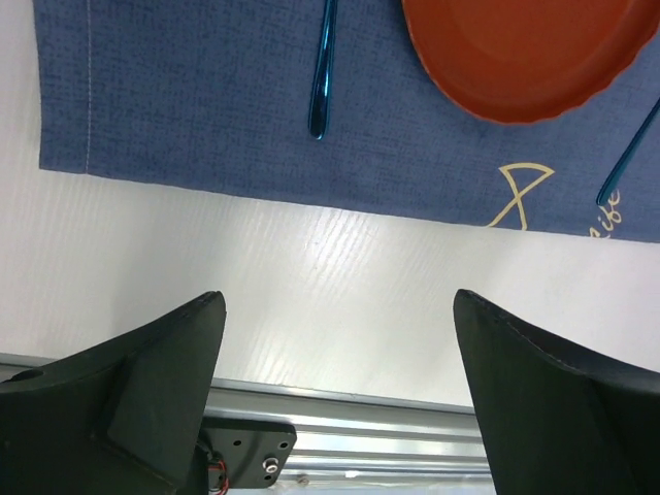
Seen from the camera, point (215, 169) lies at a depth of 22.2 centimetres.
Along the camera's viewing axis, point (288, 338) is 30.1 centimetres out.
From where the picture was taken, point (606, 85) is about 24.9 centimetres away.
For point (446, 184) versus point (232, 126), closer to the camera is point (232, 126).
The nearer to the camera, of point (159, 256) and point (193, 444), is point (193, 444).
